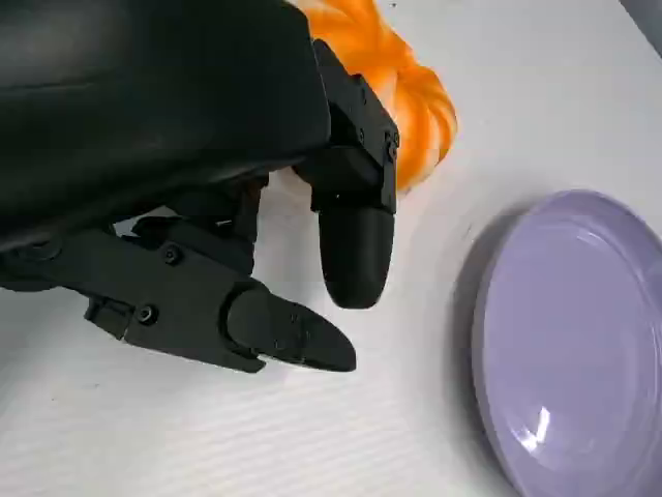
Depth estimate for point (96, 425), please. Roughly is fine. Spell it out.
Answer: fifteen centimetres
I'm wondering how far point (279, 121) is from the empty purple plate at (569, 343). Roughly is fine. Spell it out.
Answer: twenty-five centimetres
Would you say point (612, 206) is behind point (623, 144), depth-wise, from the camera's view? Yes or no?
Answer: no
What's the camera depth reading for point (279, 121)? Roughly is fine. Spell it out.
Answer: eight centimetres
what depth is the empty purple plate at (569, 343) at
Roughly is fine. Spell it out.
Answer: twenty-six centimetres
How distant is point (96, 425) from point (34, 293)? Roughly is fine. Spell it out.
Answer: five centimetres
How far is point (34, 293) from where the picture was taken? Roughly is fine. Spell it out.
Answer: fifteen centimetres
